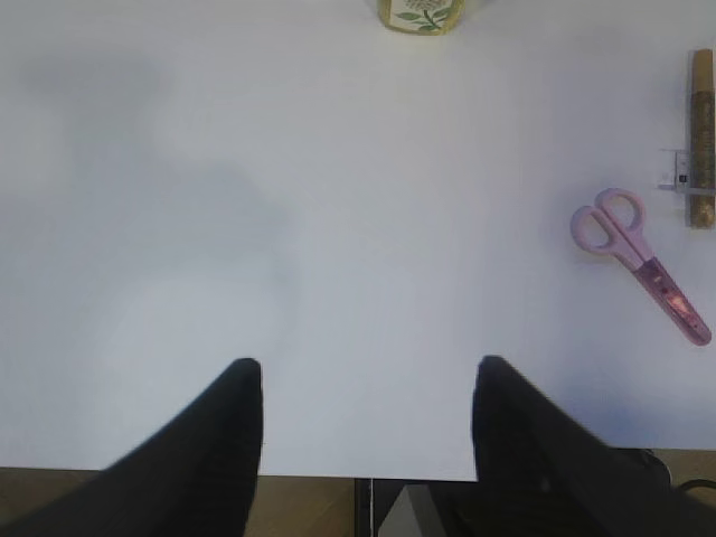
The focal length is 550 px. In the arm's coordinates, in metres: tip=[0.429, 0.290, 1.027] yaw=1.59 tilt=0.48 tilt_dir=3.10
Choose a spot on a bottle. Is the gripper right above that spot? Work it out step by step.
Bottle: at (426, 17)
Going straight down, the gripper lands at: (349, 340)
Gap right in the image: about 0.049 m
Gap up in the image: about 0.219 m
Image right, in the arm's axes = (cos(yaw), sin(yaw)) = (cos(1.59), sin(1.59)) = (-0.019, 1.000)
Image up, in the arm's axes = (-sin(yaw), cos(yaw)) = (-1.000, -0.019)
Move = gap right * image right + gap up * image up = 0.049 * (-0.019, 1.000) + 0.219 * (-1.000, -0.019) = (-0.220, 0.045) m
New position = tip + move = (0.429, 0.290) + (-0.220, 0.045) = (0.209, 0.335) m
Length of the move = sqrt((-0.220)^2 + 0.045^2) = 0.225 m
Lined up (within 0.02 m)? 0.225 >= 0.02, so no
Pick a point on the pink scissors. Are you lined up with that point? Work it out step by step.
Pink scissors: at (624, 243)
Going straight down, the gripper lands at: (349, 340)
Gap right in the image: about 0.191 m
Gap up in the image: about 0.069 m
Image right, in the arm's axes = (cos(yaw), sin(yaw)) = (cos(1.59), sin(1.59)) = (-0.019, 1.000)
Image up, in the arm's axes = (-sin(yaw), cos(yaw)) = (-1.000, -0.019)
Move = gap right * image right + gap up * image up = 0.191 * (-0.019, 1.000) + 0.069 * (-1.000, -0.019) = (-0.073, 0.190) m
New position = tip + move = (0.429, 0.290) + (-0.073, 0.190) = (0.356, 0.480) m
Length of the move = sqrt((-0.073)^2 + 0.190^2) = 0.204 m
Lined up (within 0.02 m)? 0.204 >= 0.02, so no
